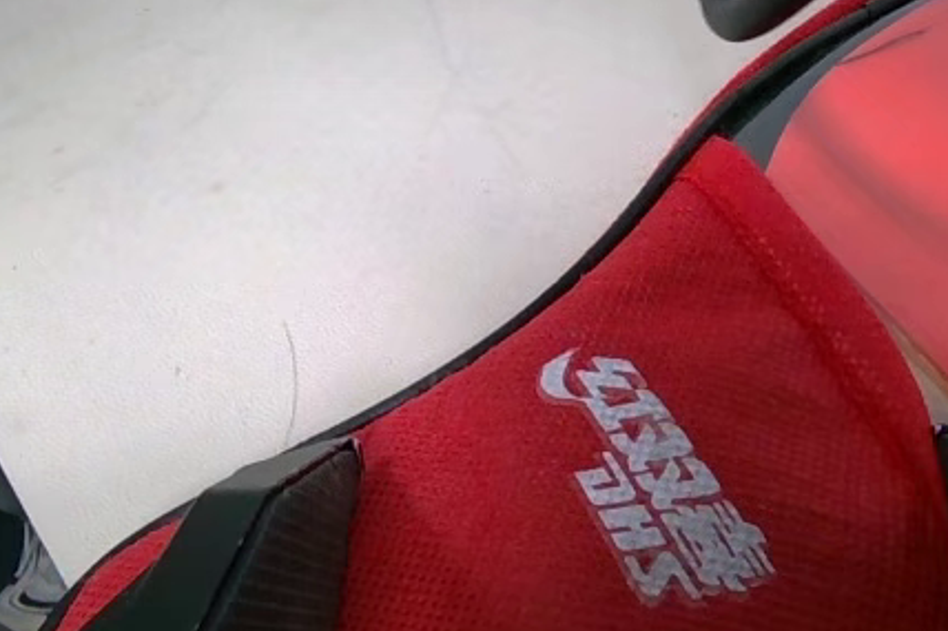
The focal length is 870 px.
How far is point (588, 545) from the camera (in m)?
0.095
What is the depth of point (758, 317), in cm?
11.2
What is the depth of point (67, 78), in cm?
17.3
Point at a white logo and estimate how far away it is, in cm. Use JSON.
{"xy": [656, 501], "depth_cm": 9.8}
